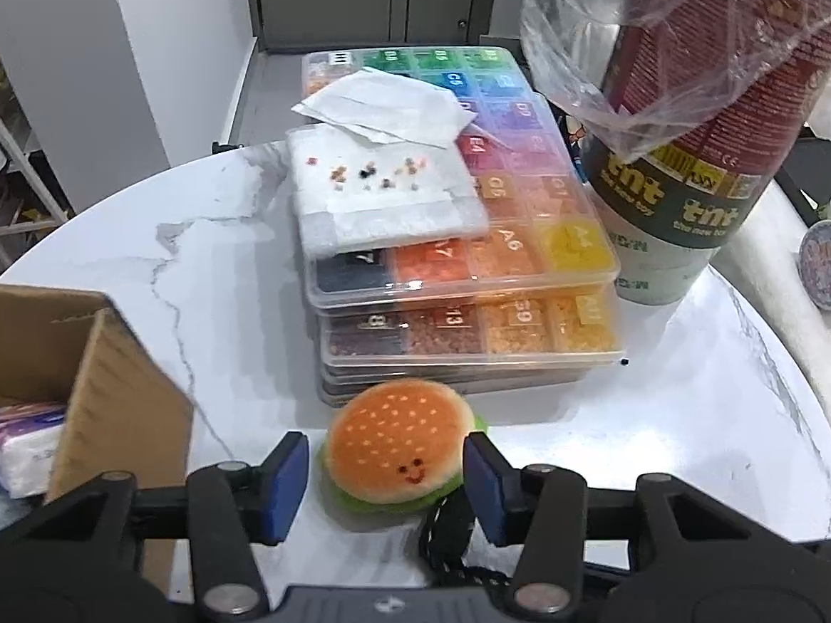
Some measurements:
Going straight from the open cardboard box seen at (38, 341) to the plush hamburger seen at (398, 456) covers 14.1 cm.
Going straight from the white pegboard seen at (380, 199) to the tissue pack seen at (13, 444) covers 16.6 cm.
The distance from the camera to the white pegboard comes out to 21.2 cm.
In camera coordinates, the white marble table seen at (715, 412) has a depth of 23.7 cm.
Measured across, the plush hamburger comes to 5.9 cm.
